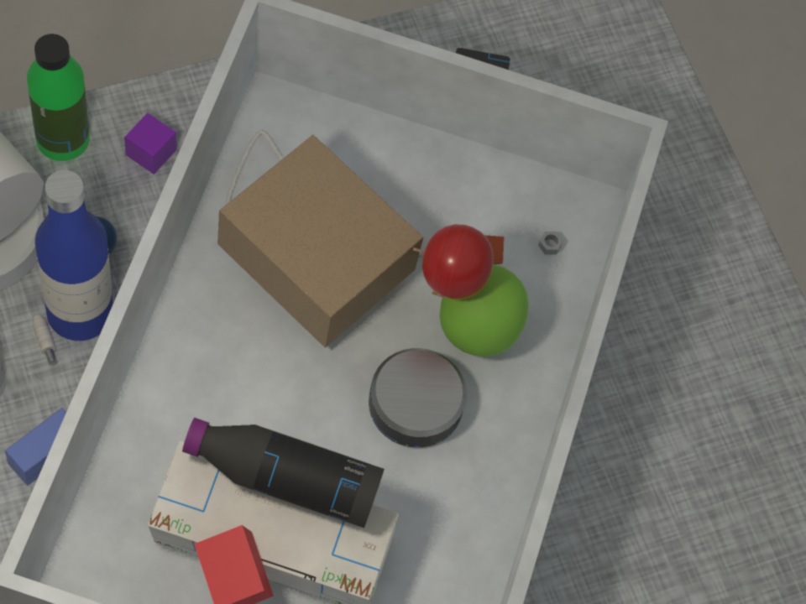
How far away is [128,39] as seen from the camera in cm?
290.0

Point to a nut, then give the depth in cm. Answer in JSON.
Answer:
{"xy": [550, 236], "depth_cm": 185.1}

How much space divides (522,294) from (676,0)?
138.5cm

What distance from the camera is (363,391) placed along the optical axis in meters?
1.770

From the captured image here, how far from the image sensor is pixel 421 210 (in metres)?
1.856

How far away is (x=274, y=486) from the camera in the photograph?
5.234 feet

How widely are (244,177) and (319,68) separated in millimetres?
126

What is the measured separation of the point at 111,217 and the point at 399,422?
340 millimetres

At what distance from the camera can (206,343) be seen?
69.95 inches

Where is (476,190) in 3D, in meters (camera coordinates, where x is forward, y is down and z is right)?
(1.871, -0.106, 0.070)

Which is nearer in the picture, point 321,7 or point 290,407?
point 290,407

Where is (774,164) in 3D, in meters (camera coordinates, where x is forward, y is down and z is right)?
(2.908, -0.202, 0.547)

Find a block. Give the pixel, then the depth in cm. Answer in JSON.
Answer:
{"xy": [233, 568], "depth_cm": 158.6}

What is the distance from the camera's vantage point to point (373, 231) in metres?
1.744

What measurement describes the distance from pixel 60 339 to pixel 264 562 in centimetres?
30.3

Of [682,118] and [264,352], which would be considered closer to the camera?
[264,352]

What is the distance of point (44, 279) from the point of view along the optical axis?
1.681 m

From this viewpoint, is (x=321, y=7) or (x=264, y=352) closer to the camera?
(x=264, y=352)

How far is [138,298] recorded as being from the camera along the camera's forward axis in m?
1.691
